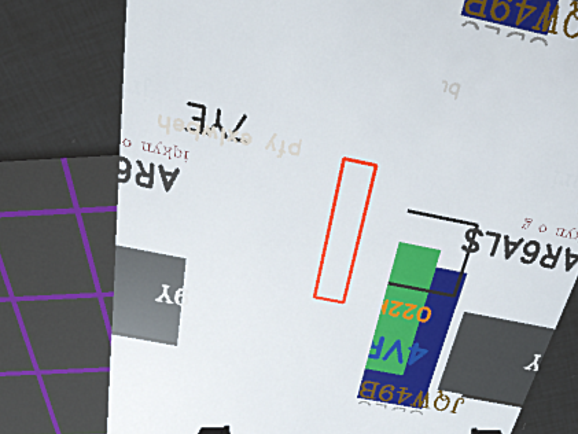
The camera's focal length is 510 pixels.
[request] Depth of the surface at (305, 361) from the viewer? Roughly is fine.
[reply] around 10 inches
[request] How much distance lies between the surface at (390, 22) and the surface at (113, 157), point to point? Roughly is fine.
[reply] around 5 inches
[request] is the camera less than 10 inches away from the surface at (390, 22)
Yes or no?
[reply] yes
